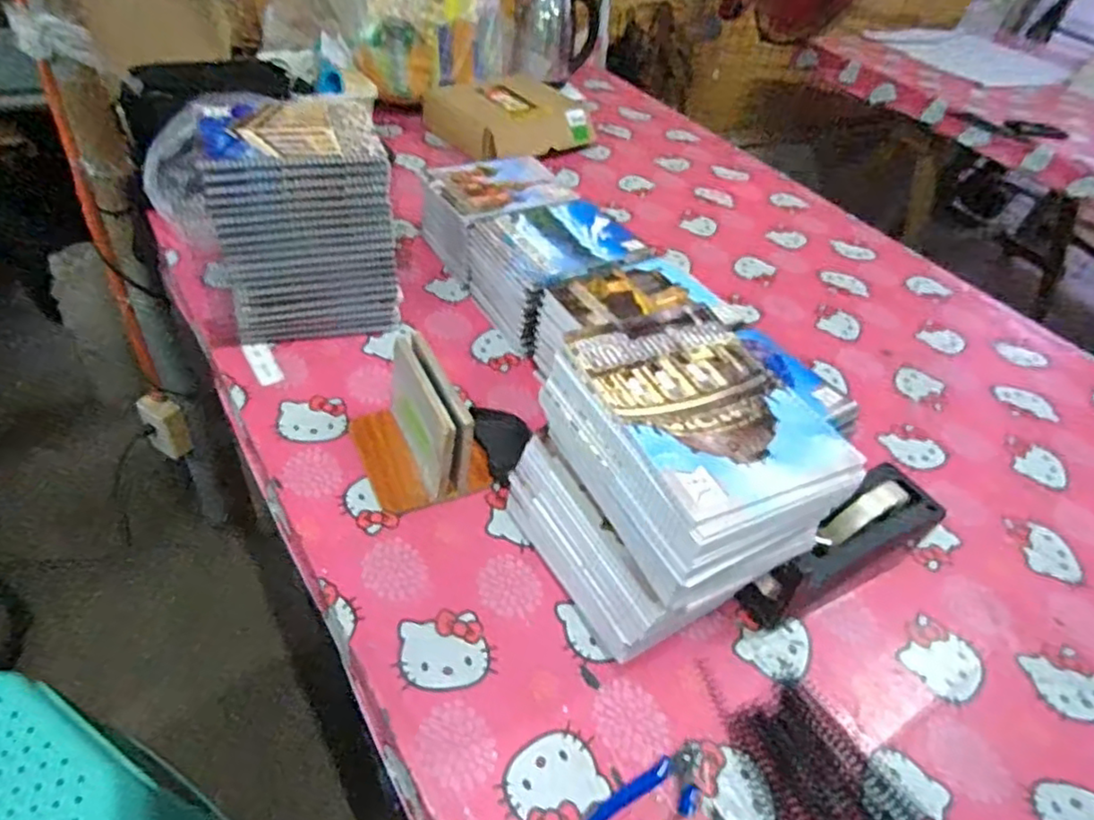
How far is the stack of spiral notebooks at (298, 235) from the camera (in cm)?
80.3
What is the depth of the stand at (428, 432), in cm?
68.2
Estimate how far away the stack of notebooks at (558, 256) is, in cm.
89.7
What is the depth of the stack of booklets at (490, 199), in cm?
98.1
